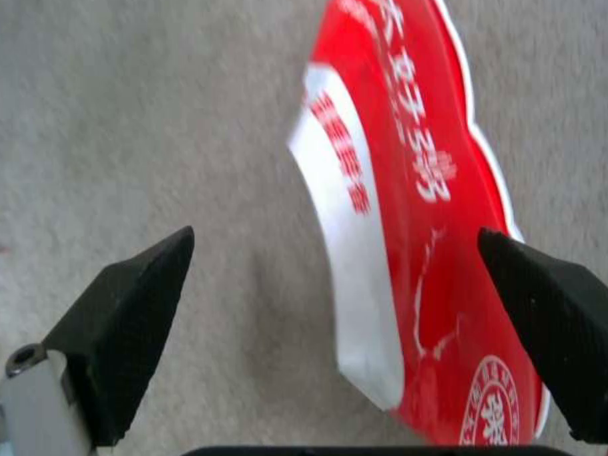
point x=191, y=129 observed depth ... 16.4 centimeters
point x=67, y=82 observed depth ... 16.5 centimeters
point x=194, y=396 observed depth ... 15.6 centimeters
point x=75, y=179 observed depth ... 16.2 centimeters
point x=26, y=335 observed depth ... 16.1 centimeters
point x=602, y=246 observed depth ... 16.3 centimeters
